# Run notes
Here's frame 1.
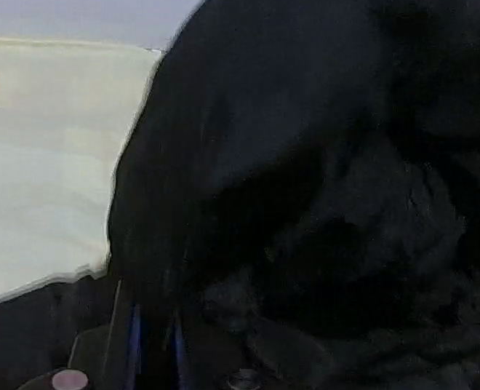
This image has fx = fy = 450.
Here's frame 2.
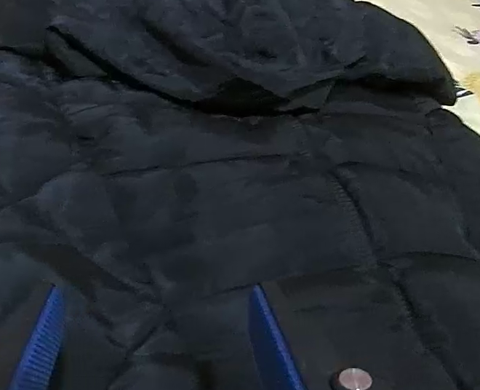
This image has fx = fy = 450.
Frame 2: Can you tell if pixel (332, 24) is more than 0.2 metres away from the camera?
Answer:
yes
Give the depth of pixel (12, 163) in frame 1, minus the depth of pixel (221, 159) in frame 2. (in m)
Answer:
0.117
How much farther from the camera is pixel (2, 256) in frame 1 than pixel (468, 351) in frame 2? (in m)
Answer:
0.106
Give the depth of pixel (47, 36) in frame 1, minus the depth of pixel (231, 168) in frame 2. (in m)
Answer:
0.305
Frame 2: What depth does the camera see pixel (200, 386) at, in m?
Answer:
0.164
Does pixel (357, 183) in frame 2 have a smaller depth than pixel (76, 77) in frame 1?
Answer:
yes
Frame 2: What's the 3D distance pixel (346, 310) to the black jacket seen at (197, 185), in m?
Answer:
0.104
